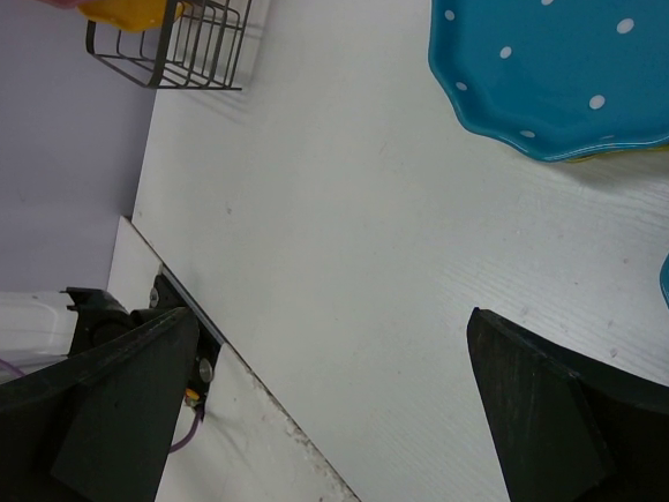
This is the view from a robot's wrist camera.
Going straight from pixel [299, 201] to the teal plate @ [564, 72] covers 26.2 centimeters.
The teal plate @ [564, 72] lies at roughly 24.0 centimeters from the camera.
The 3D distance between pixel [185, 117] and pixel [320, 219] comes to 32.3 centimeters.
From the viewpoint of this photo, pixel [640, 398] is 7.2 centimeters away.
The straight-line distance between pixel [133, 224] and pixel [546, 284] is 68.0 centimeters.
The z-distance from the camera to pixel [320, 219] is 42.2 centimeters.
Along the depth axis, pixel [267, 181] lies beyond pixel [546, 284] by 21.0 centimeters.
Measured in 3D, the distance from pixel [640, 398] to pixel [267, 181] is 44.1 centimeters.
